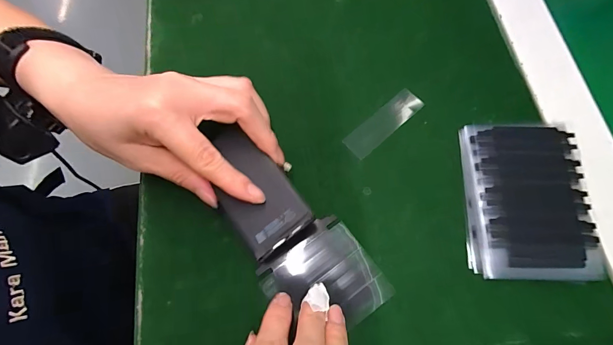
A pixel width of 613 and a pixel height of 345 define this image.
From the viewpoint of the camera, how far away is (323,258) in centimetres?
22.0

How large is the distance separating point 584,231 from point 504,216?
50 mm

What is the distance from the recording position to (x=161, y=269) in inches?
8.75

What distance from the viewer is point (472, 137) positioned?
9.32 inches

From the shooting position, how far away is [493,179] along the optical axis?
0.23 meters

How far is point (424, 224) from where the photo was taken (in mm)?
231

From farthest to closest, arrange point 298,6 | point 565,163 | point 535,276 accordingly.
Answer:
point 298,6
point 565,163
point 535,276

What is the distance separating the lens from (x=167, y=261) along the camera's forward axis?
0.22m

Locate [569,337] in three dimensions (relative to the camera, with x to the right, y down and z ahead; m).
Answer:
(0.156, 0.098, 0.198)

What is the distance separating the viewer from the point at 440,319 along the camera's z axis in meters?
0.21

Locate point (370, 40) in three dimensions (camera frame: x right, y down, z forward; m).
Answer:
(0.055, -0.113, 0.286)

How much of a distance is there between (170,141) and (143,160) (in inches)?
1.37

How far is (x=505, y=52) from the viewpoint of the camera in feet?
0.90

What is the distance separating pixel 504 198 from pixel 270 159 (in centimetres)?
15.6

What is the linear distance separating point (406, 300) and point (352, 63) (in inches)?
7.36

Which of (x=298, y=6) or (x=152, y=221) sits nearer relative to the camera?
(x=152, y=221)

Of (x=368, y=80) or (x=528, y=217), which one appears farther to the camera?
(x=368, y=80)

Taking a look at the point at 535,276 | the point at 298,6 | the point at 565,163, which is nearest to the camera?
the point at 535,276

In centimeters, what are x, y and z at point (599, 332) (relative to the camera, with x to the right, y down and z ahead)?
(17.4, 9.5, 19.8)

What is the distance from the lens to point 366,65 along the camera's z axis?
278 millimetres

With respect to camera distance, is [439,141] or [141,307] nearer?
[141,307]

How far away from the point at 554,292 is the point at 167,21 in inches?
14.18

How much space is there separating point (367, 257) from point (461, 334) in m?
0.07
